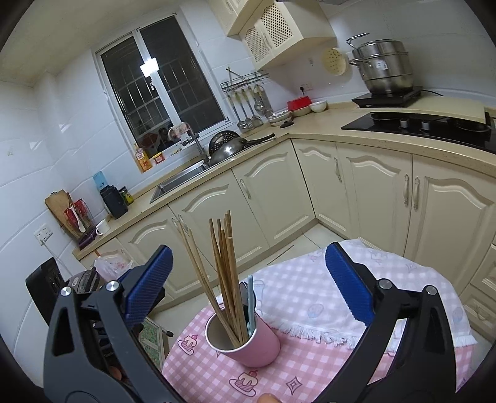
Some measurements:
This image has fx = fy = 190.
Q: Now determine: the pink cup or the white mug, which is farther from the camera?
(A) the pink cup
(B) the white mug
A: B
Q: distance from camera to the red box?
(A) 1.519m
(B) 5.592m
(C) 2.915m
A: A
